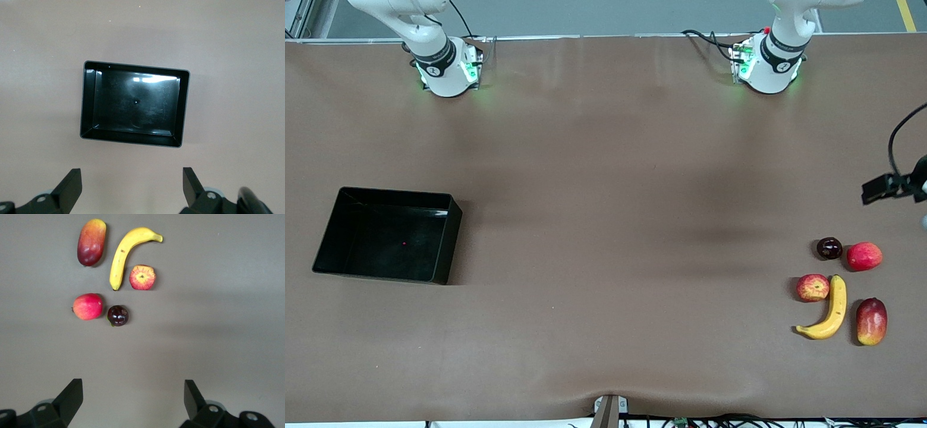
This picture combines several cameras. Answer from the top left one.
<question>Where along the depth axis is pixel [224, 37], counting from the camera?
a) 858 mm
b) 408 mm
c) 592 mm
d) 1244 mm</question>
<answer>c)</answer>
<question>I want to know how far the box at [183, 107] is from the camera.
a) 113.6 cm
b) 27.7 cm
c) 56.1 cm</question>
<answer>c)</answer>
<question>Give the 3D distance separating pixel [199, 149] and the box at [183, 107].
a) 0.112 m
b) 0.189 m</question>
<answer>b)</answer>
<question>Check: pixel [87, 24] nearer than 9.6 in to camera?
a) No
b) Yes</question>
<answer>a)</answer>
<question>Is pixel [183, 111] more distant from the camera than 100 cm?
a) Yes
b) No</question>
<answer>b)</answer>
